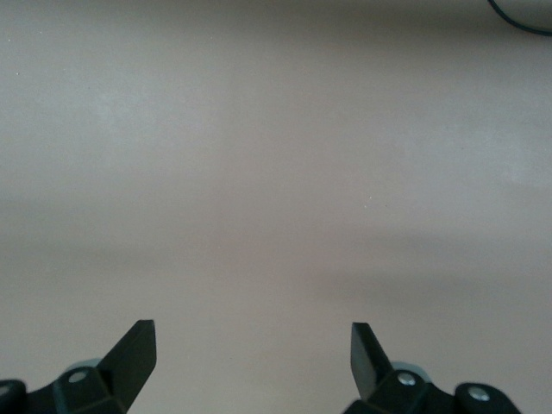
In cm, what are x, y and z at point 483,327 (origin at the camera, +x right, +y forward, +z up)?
(35.2, 56.8, -20.4)

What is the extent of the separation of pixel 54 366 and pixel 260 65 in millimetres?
621

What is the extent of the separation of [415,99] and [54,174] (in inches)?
23.18

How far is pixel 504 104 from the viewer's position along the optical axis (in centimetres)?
52.1

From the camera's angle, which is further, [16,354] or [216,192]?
[16,354]

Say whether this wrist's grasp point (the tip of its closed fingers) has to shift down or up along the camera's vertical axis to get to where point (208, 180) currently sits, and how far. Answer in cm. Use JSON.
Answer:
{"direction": "up", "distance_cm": 10.4}

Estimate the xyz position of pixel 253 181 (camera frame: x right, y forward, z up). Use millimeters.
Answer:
(-40, 537, 43)

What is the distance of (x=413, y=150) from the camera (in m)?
0.53

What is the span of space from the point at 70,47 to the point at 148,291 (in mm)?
406

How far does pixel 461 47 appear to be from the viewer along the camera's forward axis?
1.673ft

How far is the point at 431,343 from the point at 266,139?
1.465ft

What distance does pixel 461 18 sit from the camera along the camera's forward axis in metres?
0.51

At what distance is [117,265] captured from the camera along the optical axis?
0.56 m

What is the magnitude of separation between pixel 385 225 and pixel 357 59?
0.869ft

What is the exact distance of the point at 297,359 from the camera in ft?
1.89

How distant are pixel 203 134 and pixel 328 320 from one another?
37.1cm

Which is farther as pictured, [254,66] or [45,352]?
[45,352]

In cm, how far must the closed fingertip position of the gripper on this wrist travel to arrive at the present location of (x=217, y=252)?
39.9

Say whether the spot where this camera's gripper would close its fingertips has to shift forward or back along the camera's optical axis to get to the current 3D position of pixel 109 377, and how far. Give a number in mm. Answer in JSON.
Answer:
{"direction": "back", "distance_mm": 51}

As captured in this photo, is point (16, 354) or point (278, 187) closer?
point (278, 187)

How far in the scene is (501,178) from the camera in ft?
1.76

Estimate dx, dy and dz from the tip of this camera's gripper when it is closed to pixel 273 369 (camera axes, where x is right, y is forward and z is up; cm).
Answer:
(0.3, 41.6, -22.2)

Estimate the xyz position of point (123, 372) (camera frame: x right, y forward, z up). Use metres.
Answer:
(-0.055, 0.119, -0.059)

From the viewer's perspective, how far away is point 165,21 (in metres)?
0.51

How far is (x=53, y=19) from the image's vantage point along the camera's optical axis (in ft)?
1.66
